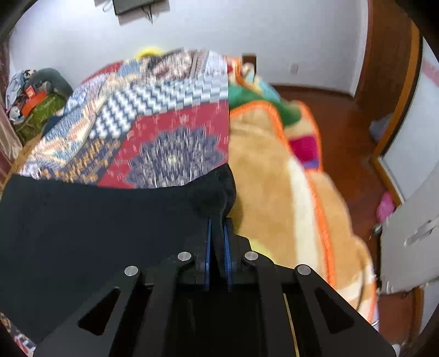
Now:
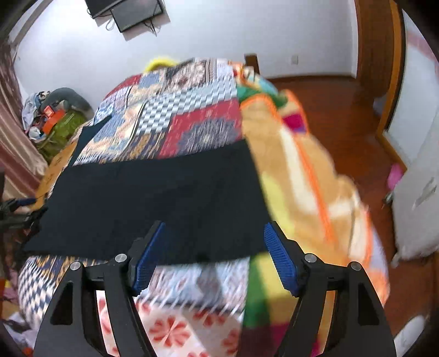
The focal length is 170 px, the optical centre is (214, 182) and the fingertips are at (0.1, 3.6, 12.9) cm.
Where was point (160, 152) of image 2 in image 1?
[106, 174]
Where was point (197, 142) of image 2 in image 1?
[160, 160]
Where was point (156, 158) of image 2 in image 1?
[98, 183]
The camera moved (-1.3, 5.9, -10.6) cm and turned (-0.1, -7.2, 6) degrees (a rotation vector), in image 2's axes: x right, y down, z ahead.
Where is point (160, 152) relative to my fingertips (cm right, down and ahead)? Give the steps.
In image 1: (106, 174)
Lens distortion: large, but it mostly cancels out here
Corrected for the turn = (106, 174) rotated by (0.1, 7.2, -6) degrees = (134, 184)
Shift in y = 184 - 152 = 32 px
Pixels from centre = 184 - 182 = 2 px
Depth = (focal length * move down - pixels from centre * move ahead) / shift = (170 * 5.9 - 2 * (-10.6)) / 32 = (1003 - (-21.2)) / 32 = 1024.2 / 32 = 32.0 cm
Right of the camera: about -10.7 cm
Down from the camera: about -5.8 cm
Offset = (right, down, depth) - fingertips = (-10.7, -5.8, 32.0) - (0.1, 3.6, 12.9) = (-10.8, -9.4, 19.1) cm
Between the fingers? no
